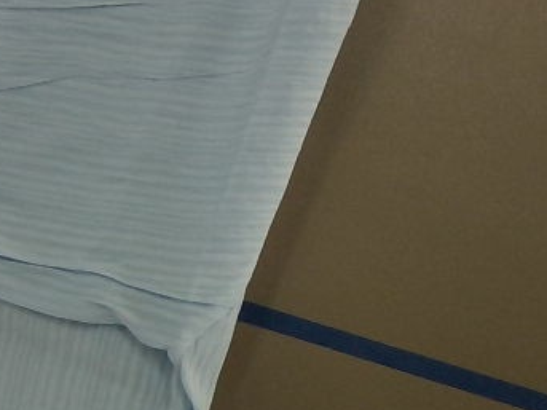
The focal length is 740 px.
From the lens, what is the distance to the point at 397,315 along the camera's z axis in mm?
342

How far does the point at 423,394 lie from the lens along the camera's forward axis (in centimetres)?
34.0

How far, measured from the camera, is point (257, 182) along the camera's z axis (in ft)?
1.10

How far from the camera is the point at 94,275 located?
33.1 cm

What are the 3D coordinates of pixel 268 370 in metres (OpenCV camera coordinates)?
(-0.002, 0.077, 0.338)

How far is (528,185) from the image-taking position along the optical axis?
349mm

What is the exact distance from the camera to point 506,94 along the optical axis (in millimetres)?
352

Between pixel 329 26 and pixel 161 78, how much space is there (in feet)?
0.26

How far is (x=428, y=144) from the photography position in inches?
13.74

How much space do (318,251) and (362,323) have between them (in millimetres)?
39

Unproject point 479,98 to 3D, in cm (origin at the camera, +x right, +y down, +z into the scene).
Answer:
(9.7, -5.0, 35.2)

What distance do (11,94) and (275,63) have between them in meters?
0.12

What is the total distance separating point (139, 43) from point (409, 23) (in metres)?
0.13

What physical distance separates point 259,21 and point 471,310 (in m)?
0.17

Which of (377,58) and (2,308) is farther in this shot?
(377,58)

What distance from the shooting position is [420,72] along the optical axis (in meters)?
0.35

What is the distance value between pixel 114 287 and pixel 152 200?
1.71 inches

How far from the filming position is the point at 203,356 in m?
0.32

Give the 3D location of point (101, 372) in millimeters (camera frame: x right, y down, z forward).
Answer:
(-78, 76, 329)

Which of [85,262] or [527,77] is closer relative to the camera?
[85,262]
